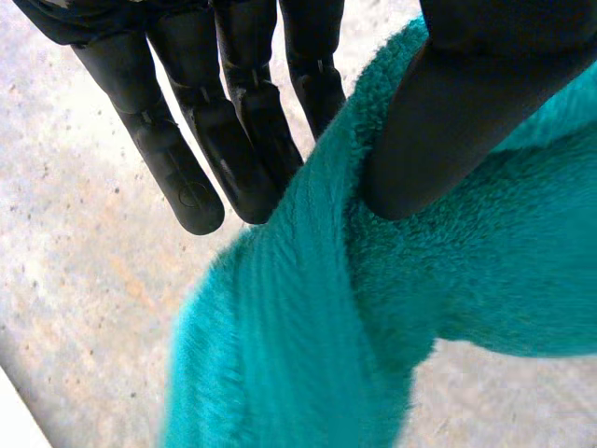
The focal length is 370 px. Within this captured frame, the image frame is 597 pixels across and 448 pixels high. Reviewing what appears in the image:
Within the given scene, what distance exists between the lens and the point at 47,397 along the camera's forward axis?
21.19 inches

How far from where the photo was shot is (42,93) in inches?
26.82

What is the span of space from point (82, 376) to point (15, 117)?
19.36 inches

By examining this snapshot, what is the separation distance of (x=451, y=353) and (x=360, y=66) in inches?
18.98

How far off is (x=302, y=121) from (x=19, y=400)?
24.07 inches

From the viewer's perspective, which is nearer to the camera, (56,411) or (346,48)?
(56,411)

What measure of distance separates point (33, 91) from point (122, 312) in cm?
46.6

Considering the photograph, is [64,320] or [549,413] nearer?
[549,413]

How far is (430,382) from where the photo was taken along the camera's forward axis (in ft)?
1.63

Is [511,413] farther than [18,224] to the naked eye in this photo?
No

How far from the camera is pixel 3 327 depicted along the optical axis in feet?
1.88

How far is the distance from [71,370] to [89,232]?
21.3cm

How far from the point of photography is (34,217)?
2.022 ft

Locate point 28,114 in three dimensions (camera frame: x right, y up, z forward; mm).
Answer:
(-502, 209, 672)

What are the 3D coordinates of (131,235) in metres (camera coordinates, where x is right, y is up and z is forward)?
(-0.271, -0.014, 0.591)

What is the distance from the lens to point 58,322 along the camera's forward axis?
1.856 ft

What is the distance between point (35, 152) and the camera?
2.130ft

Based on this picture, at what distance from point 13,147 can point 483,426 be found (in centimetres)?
88.0

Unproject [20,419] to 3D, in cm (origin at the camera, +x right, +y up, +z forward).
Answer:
(-40.4, -28.0, 52.8)

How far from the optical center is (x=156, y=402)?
0.52 meters

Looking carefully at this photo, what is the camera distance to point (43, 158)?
645 mm
